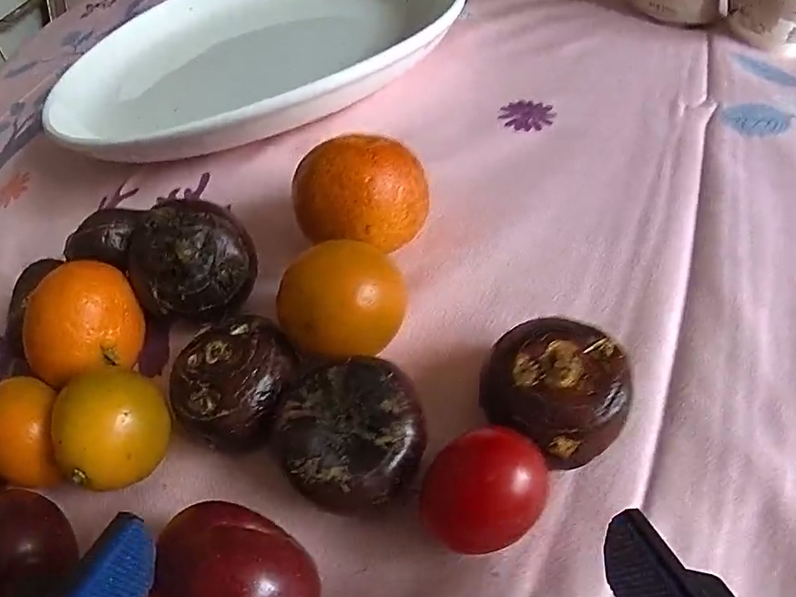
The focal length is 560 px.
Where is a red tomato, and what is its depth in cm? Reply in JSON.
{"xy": [485, 488], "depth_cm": 12.0}
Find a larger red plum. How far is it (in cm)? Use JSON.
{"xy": [239, 585], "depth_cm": 10.6}
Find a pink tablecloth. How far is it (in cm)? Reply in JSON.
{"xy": [786, 303], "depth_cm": 15.1}
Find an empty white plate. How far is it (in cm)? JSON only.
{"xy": [159, 138], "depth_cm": 20.7}
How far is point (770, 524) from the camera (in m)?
0.118
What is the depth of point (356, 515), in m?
0.145
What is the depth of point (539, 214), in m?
0.195
